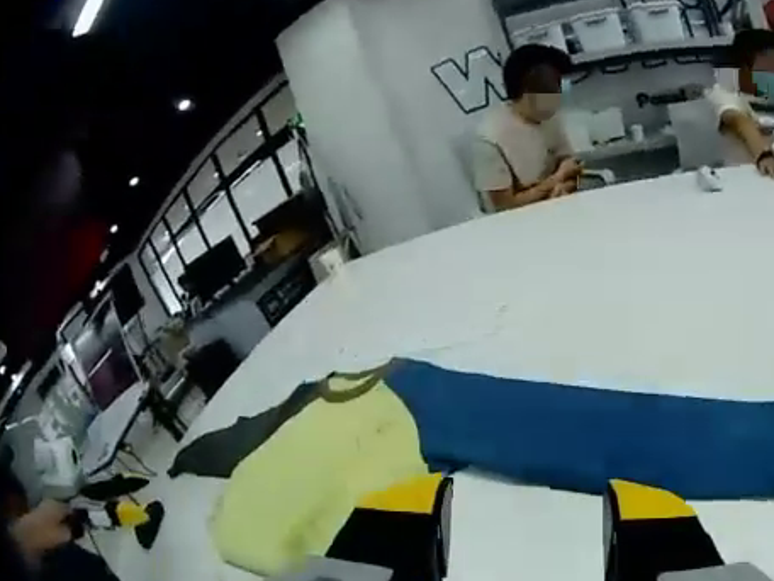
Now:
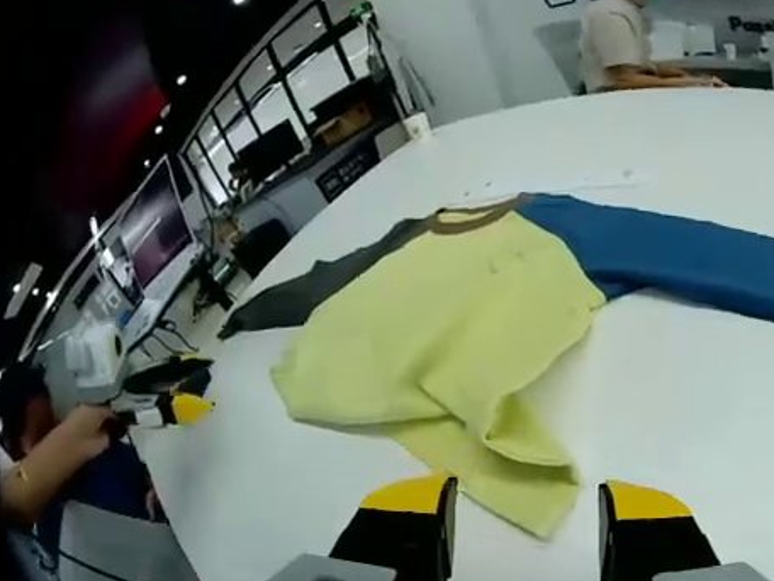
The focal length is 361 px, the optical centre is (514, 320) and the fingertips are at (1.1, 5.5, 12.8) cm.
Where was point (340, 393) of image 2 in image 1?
[251, 547]
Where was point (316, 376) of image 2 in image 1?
[239, 529]
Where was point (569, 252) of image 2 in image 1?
[415, 429]
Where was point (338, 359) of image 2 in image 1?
[254, 515]
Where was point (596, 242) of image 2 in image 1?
[439, 417]
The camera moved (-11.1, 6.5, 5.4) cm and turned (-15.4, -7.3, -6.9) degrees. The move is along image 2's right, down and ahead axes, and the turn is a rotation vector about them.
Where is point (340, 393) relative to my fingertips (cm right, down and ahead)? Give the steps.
Same point in image 1: (251, 547)
Lens distortion: too large to triangulate
Depth by eye ≈ 26.9 cm
Right of the camera ≈ -14.4 cm
Down from the camera ≈ 6.0 cm
From the fingertips = (right, down, depth) - fingertips = (-14.4, 6.0, 26.9) - (1.1, 5.5, 12.8) = (-15.5, 0.5, 14.1) cm
Between the fingers? no
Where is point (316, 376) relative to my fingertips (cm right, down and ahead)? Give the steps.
Same point in image 1: (239, 529)
Lens distortion: too large to triangulate
Depth by eye ≈ 29.0 cm
Right of the camera ≈ -18.0 cm
Down from the camera ≈ 5.0 cm
From the fingertips = (right, down, depth) - fingertips = (-18.0, 5.0, 29.0) - (1.1, 5.5, 12.8) = (-19.1, -0.5, 16.2) cm
Between the fingers? no
